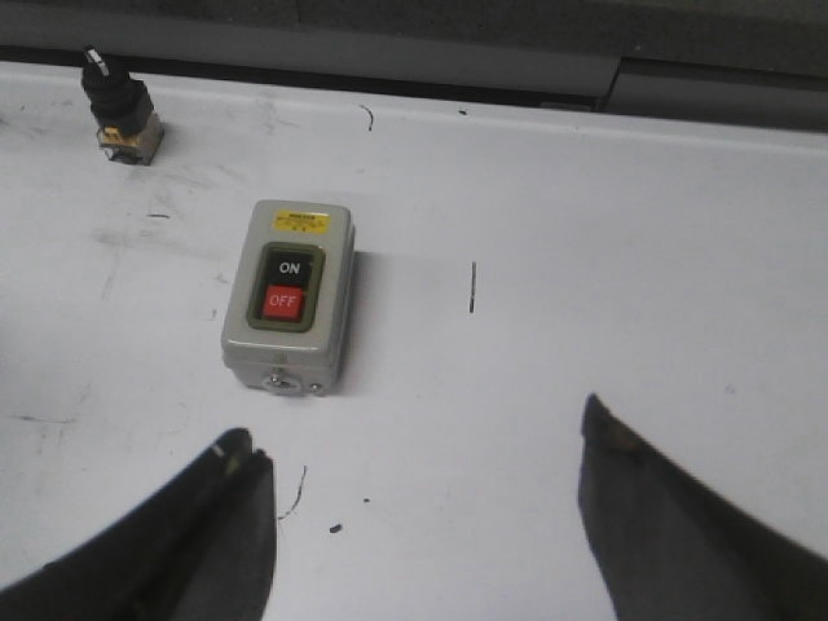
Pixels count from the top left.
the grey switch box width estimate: 6.0 centimetres
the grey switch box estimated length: 10.6 centimetres
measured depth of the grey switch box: 31.6 centimetres
